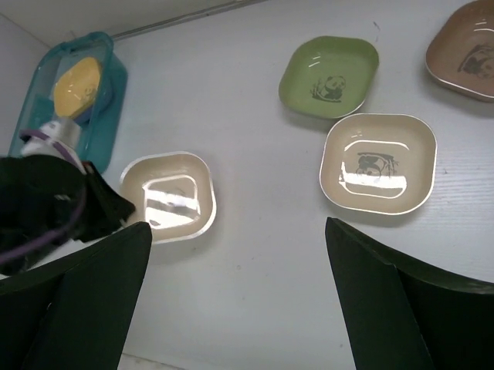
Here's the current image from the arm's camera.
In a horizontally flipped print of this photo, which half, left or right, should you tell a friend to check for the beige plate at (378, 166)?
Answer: left
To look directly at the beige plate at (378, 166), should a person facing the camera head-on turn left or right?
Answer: left
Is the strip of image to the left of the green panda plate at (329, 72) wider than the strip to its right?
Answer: yes
